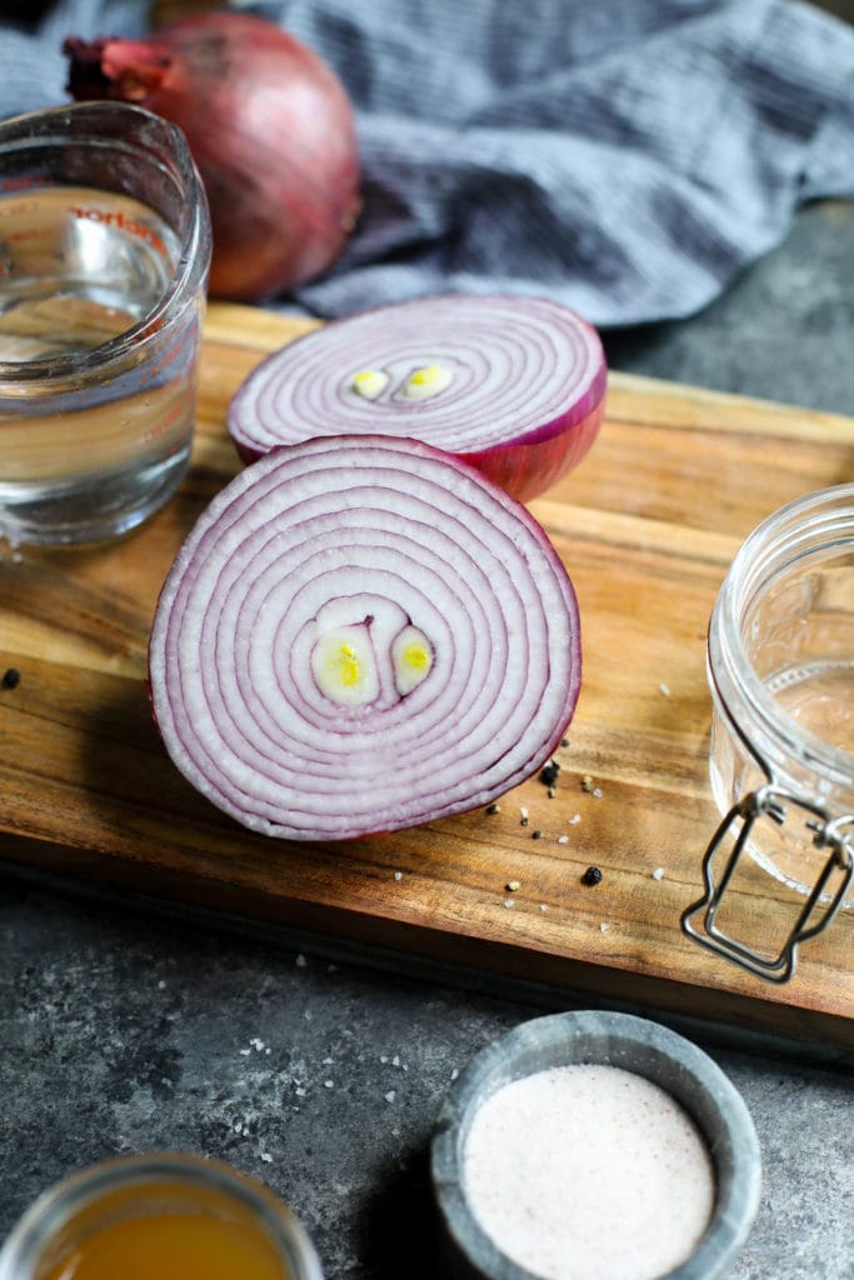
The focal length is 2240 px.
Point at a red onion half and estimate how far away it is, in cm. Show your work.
Location: (361, 640)
Endpoints: (154, 690), (573, 590)
Size in the image = sqrt((573 - 154)^2 + (690 - 590)^2) = 431 px
True size: about 8.9 cm
Distance = focal length * true size / size in the image = 2240 * 8.9 / 431 = 46.3 cm
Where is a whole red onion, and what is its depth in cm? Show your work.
Location: (245, 140)
Endpoints: (160, 30), (334, 258)
Size in the image = sqrt((334 - 160)^2 + (258 - 30)^2) = 287 px
True size: about 7.5 cm
Distance = focal length * true size / size in the image = 2240 * 7.5 / 287 = 58.5 cm
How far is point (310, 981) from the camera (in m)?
0.47
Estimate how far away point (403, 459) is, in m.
0.47
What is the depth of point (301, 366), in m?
0.53
